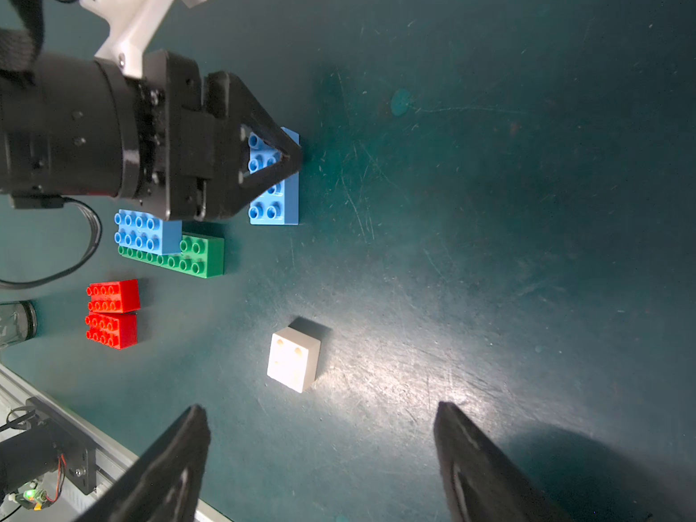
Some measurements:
**Question:** As the gripper's camera sees it, which way, up or down, to aim at the lone blue brick at 285,208?
**Answer:** Up.

**Question:** how far till the fingertips are even with the lone blue brick at 285,208
In centimetres, please.
**Answer:** About 14.8cm.

**Question:** Sideways adjustment for the lone blue brick at 285,208 (centimetres)?
**Answer:** Left: 1.8cm.

